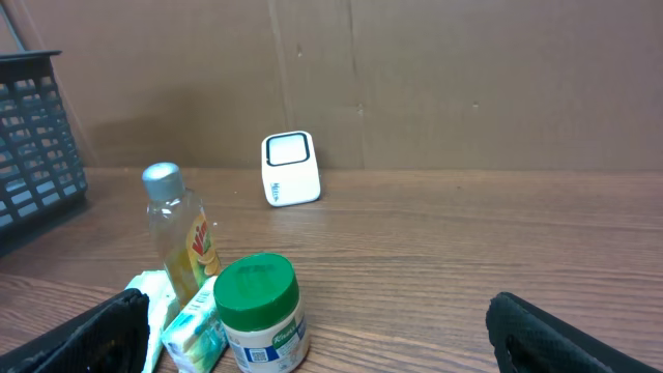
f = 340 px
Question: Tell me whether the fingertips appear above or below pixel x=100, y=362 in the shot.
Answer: above

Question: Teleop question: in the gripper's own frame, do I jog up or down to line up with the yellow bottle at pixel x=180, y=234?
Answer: down

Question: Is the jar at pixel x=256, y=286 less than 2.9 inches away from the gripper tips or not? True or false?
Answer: false

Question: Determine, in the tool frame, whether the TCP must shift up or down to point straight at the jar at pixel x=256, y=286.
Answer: down

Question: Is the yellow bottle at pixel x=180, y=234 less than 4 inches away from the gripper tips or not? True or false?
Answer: false

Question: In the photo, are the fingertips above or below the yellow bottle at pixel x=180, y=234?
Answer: below

